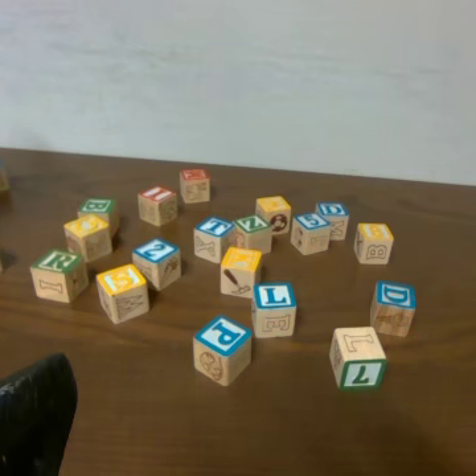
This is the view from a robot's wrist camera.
Question: Which is at less depth: the yellow-faced cube near column 122, row 283 or the block near column 225, row 337? Answer in JSON.
Answer: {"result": "block"}

Question: Confirm or deny: the blue-edged cube near column 274, row 302 is wider than 14 mm. Answer in JSON.
Answer: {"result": true}

Question: how far is the yellow-faced cube near column 122, row 283 from the blue-edged cube near column 274, row 302 in real life
Give it in millimetres. Answer in JSON.
Answer: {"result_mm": 118}

Question: gripper aperture needed for the block near column 225, row 337, in millimetres? Answer in JSON.
Answer: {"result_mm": 42}

Question: check: width of the yellow-faced cube near column 122, row 283 < 54 mm? Answer in JSON.
Answer: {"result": true}

